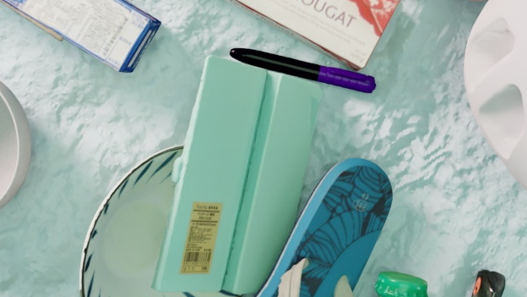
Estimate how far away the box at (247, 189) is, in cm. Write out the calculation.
Opposite edges: (258, 67), (214, 291)
True size parallel to the image plane ≈ 18.8 cm
Apparent size = √((258 − 214)² + (291 − 67)²) = 228 px
Focal length ≈ 770 px
Distance = focal length × true size ÷ apparent size = 770 × 18.8 ÷ 228 = 63.5 cm
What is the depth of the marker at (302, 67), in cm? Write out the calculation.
Opposite edges: (229, 52), (375, 86)
True size parallel to the image plane ≈ 13.4 cm
Apparent size = √((375 − 229)² + (86 − 52)²) = 150 px
Distance = focal length × true size ÷ apparent size = 770 × 13.4 ÷ 150 = 68.8 cm
